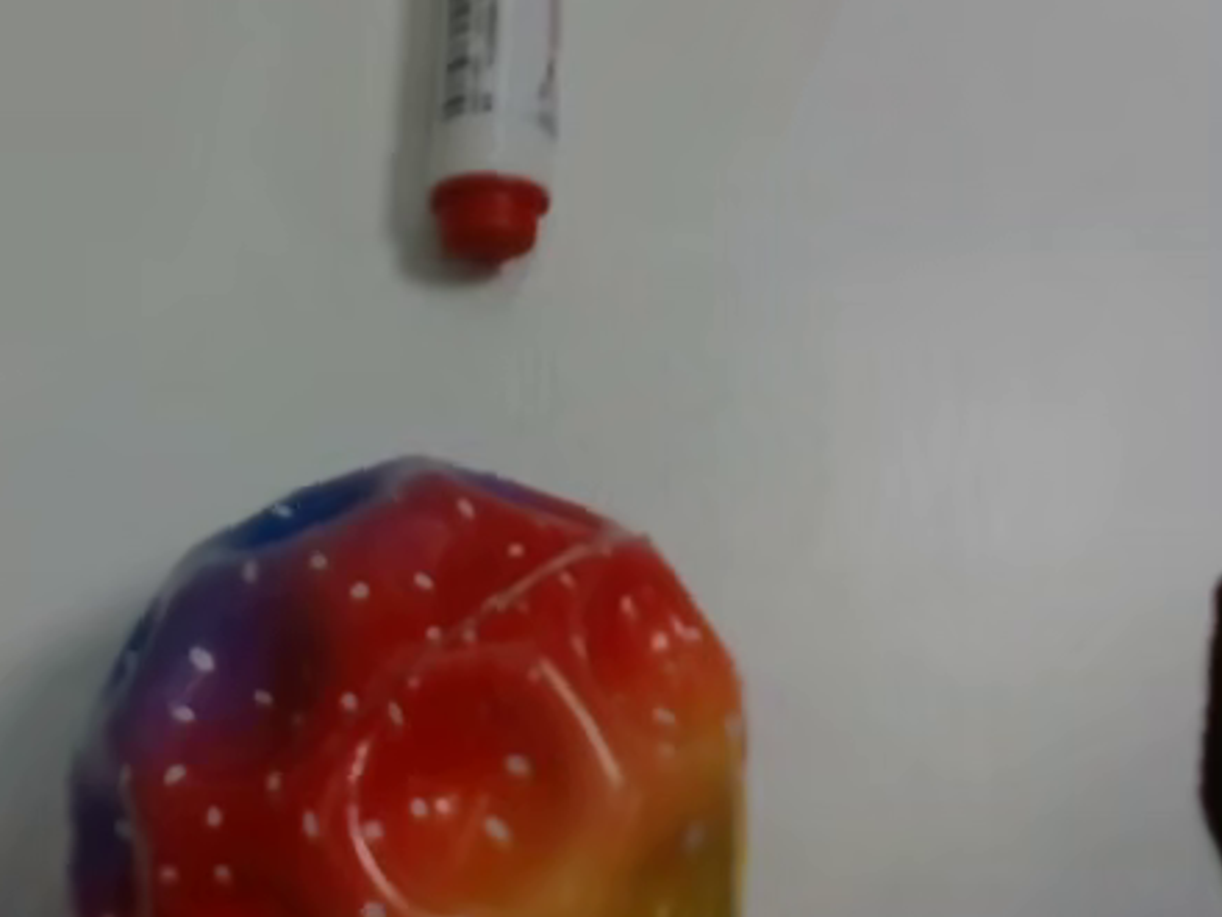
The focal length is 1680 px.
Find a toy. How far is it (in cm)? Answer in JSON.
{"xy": [420, 715], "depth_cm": 13.9}
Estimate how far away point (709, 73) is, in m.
0.230
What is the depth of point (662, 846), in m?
0.142
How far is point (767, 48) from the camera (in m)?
0.233
